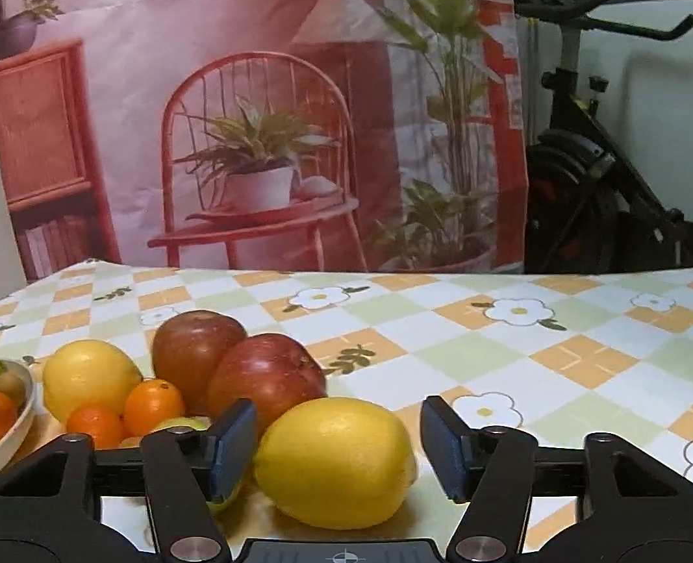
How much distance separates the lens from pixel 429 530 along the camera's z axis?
178 mm

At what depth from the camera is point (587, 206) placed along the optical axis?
1158mm

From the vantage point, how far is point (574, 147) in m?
1.15

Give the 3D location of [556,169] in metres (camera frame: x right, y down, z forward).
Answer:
(0.575, -0.309, 1.213)

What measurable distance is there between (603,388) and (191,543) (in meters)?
0.26

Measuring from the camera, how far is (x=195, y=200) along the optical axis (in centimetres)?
93.8

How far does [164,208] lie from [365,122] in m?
0.47

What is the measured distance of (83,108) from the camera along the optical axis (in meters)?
0.79

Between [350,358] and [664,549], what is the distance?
0.938ft

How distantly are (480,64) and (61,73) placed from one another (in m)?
0.96

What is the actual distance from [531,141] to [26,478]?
1410 mm

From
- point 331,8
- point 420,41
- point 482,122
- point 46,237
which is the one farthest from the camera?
point 482,122

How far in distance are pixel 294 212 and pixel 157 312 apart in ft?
2.01

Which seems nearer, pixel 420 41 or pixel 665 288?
pixel 665 288

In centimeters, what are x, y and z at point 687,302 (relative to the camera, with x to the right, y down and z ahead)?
(29.5, 1.6, 34.3)

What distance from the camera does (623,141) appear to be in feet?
4.20

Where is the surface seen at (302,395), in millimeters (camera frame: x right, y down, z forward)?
(-20, 52, 216)

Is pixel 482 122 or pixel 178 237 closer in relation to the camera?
pixel 178 237

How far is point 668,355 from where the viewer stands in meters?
0.27

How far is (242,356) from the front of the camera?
0.744 ft

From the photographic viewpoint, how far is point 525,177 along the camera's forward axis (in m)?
1.24

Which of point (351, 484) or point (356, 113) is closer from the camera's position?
point (351, 484)

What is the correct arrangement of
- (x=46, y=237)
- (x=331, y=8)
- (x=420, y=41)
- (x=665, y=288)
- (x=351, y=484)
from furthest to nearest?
1. (x=420, y=41)
2. (x=331, y=8)
3. (x=46, y=237)
4. (x=665, y=288)
5. (x=351, y=484)
